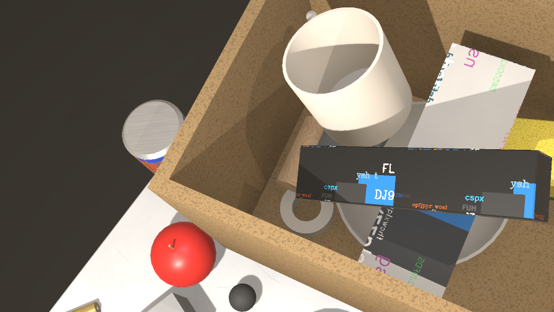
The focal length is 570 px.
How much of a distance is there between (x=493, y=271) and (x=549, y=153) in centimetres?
13.7

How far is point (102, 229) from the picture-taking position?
1.544m

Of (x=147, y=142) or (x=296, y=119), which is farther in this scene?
(x=296, y=119)

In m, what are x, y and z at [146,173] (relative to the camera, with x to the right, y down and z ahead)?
(-0.362, 0.047, 1.580)

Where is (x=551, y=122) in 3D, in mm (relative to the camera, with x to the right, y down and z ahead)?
(254, -31, 528)

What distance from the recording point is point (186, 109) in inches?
64.12

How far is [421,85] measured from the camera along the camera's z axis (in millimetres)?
631

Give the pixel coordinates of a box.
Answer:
[430,179]

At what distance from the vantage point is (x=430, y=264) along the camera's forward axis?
45.1cm

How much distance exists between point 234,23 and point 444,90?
129.9 centimetres

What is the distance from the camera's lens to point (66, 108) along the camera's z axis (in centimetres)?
170.9

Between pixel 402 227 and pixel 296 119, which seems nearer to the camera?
pixel 402 227

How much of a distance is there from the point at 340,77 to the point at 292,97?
97mm

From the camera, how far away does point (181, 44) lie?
1712 millimetres

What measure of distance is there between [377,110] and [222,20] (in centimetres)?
132.7

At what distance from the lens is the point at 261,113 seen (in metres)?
0.566

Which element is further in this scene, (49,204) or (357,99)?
(49,204)

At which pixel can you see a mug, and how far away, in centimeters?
(337, 65), 53.0 centimeters

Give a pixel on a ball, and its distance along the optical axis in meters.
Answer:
[242, 297], 0.590 meters

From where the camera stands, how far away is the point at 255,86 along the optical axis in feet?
1.729
